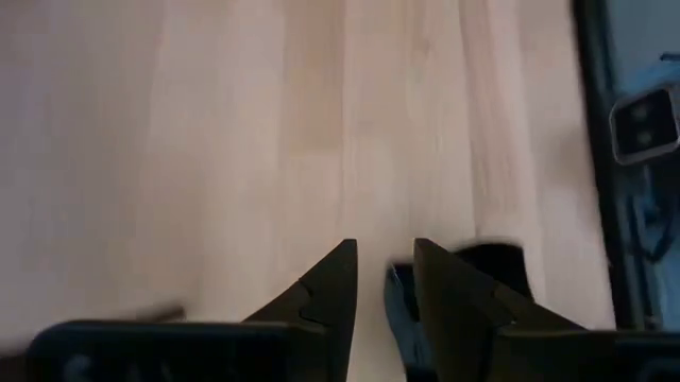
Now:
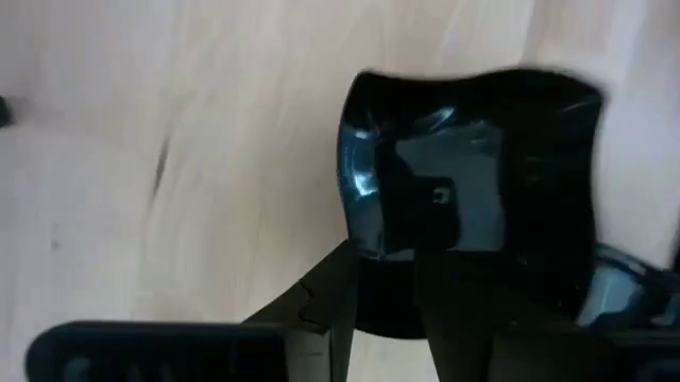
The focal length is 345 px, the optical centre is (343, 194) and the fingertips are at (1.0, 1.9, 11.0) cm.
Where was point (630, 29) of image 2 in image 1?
[532, 198]
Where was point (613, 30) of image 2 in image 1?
[522, 201]
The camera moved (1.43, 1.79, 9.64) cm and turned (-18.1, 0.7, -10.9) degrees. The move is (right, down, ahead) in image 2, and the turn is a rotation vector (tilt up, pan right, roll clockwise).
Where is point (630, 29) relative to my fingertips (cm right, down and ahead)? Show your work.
In image 1: (532, 198)
Lens distortion: small
With the camera's turn undone = (532, 198) rotated by (18.1, -0.7, 10.9) degrees = (538, 124)
Disparity in y = 124 - 29 = 95 px
Pixels from centre = 124 - 194 = -70 px
Depth = (focal length * move down - pixels from centre * move ahead) / disparity = (345 * 1.79 - (-70) * 9.64) / 95 = (617.55 - (-674.8)) / 95 = 1292.35 / 95 = 13.6 cm
Right of the camera: about 11.5 cm
Down from the camera: about -6.6 cm
Offset = (right, down, depth) - fingertips = (11.5, -6.6, 13.6) - (1.0, 1.9, 11.0) = (10.5, -8.5, 2.6) cm
Would the fingertips close on that exact spot? no
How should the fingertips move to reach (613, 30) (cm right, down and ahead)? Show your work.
In image 1: (522, 201)
Lens distortion: small
With the camera's turn undone = (522, 201) rotated by (18.1, -0.7, 10.9) degrees = (528, 125)
Disparity in y = 125 - 30 = 95 px
Pixels from centre = 125 - 194 = -69 px
Depth = (focal length * move down - pixels from centre * move ahead) / disparity = (345 * 1.79 - (-69) * 9.64) / 95 = (617.55 - (-665.16)) / 95 = 1282.71 / 95 = 13.5 cm
Right of the camera: about 10.7 cm
Down from the camera: about -6.5 cm
Offset = (right, down, depth) - fingertips = (10.7, -6.5, 13.5) - (1.0, 1.9, 11.0) = (9.7, -8.4, 2.5) cm
Would the fingertips close on that exact spot? no
